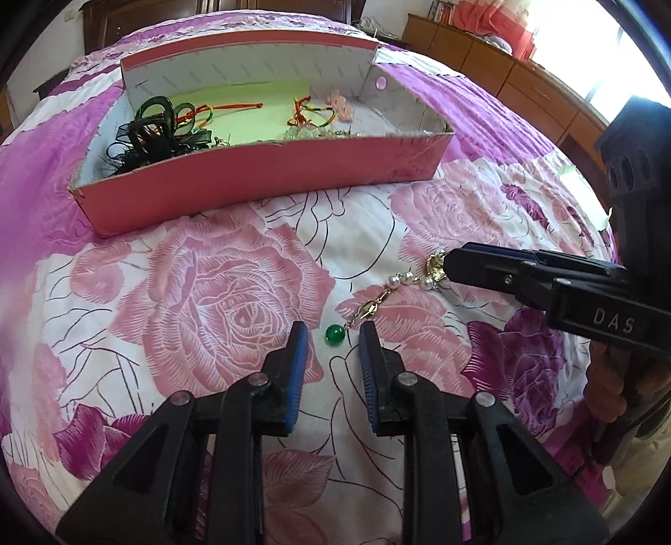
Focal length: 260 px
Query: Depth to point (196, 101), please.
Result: 7.6 inches
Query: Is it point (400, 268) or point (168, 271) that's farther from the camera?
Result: point (400, 268)
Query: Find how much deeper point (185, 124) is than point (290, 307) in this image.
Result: 2.5 inches
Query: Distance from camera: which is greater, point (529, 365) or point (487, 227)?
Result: point (487, 227)
